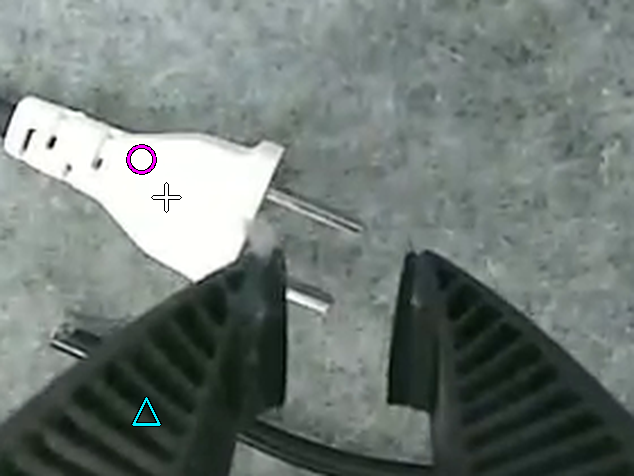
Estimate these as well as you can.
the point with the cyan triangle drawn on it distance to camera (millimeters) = 103
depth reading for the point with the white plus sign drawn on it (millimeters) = 150
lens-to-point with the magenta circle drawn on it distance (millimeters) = 151
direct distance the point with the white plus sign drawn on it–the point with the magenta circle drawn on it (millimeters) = 7
